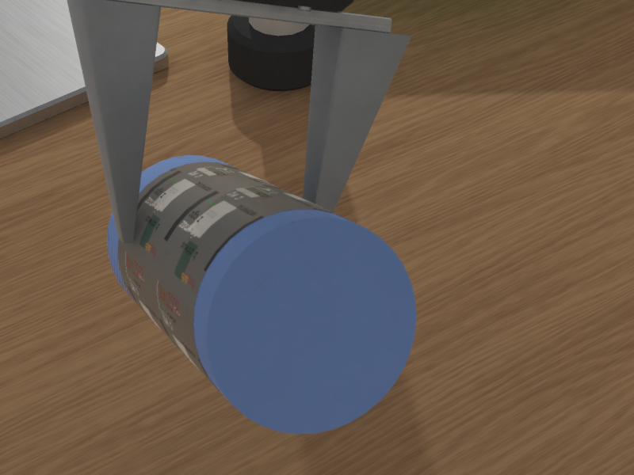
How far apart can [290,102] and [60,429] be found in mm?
293

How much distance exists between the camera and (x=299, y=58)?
0.81 meters

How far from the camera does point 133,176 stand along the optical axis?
18.65 inches

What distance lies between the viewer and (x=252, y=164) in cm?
76.5

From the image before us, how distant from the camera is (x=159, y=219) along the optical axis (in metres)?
0.47

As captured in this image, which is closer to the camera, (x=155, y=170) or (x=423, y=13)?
(x=155, y=170)

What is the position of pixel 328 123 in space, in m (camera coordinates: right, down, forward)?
(0.004, -0.044, 0.493)

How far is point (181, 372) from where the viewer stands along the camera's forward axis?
63.4cm

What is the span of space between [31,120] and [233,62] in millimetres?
134

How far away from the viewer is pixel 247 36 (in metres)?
0.81

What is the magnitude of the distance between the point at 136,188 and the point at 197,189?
0.03m

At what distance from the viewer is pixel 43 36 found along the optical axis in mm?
849

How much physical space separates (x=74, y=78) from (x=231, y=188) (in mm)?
389

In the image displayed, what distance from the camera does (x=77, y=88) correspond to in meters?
0.80

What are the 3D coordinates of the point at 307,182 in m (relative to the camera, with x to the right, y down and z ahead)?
(-0.004, -0.022, 0.510)

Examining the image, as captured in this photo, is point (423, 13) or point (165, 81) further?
point (423, 13)

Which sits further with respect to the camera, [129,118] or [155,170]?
[155,170]

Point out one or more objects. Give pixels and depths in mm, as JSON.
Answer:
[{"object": "bottle", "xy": [267, 294], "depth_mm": 392}]
